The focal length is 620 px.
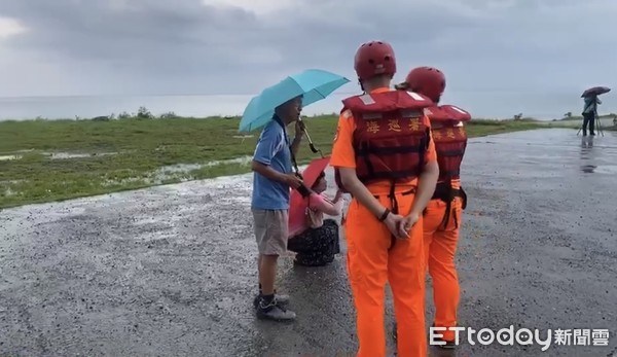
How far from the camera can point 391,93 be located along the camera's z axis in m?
3.71

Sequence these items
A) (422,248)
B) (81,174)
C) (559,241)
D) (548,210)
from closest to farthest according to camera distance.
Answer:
1. (422,248)
2. (559,241)
3. (548,210)
4. (81,174)

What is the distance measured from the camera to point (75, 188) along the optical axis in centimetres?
1182

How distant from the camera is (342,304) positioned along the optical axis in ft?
18.2

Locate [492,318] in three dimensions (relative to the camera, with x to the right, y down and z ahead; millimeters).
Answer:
(1542, 1175, 5180)

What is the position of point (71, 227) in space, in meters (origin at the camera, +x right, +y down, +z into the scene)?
(-3.31, 0.69, 8.62)

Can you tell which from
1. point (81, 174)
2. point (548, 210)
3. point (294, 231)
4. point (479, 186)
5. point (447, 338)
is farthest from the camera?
point (81, 174)

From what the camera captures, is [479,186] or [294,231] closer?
[294,231]

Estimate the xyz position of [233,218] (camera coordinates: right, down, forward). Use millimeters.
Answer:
(-1090, 586, 9016)

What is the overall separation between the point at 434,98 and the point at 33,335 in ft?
12.0

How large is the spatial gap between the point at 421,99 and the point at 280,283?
303cm

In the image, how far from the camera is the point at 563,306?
5422 mm

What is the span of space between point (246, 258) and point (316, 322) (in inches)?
79.4

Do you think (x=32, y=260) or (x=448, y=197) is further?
(x=32, y=260)

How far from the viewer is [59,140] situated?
22797 mm

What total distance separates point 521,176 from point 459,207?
921cm

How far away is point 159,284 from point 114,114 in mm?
35428

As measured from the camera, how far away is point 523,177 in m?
12.9

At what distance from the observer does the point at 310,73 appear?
5.42 meters

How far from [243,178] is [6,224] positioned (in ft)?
16.7

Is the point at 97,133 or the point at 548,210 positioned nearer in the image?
the point at 548,210

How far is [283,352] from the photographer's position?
4.59 metres

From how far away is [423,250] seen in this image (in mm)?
3922
